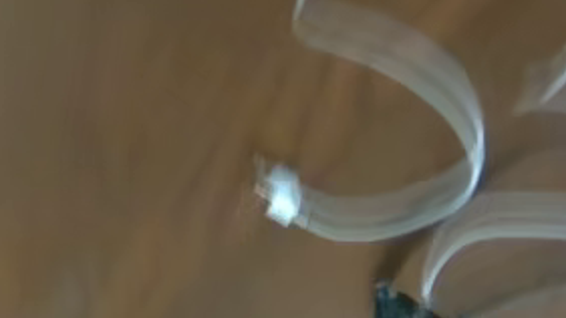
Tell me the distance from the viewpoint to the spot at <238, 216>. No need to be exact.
37 centimetres
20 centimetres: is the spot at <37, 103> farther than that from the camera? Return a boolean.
true
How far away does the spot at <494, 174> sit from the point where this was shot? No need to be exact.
35 centimetres
